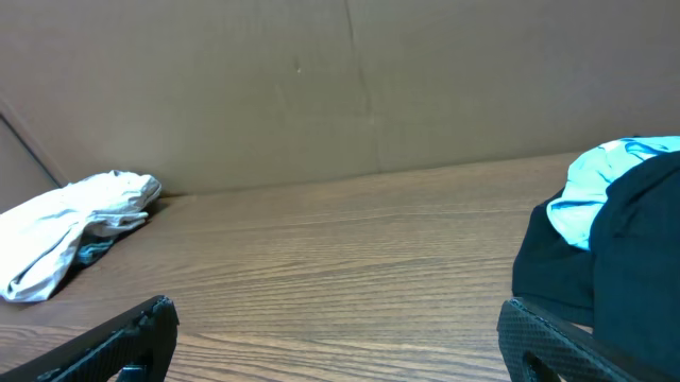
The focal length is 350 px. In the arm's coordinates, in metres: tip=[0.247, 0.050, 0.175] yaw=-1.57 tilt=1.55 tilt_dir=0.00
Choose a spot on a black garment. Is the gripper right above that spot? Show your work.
Black garment: pixel (629, 296)
Spot straight below the gripper: below the image
Error right in the image ≈ 0.195 m
Error up in the image ≈ 0.135 m
Image right, in the arm's axes = (cos(yaw), sin(yaw)) = (cos(-1.57), sin(-1.57)) = (0.001, -1.000)
Image up, in the arm's axes = (-sin(yaw), cos(yaw)) = (1.000, 0.001)
Move = error right × image right + error up × image up = 0.195 × (0.001, -1.000) + 0.135 × (1.000, 0.001) = (0.135, -0.195) m
Target = tip + move = (0.247, 0.050) + (0.135, -0.195) = (0.382, -0.145) m
Distance to move = √(0.135² + (-0.195)²) = 0.237 m
Lined up (within 0.02 m)? 0.237 ≥ 0.02, so no
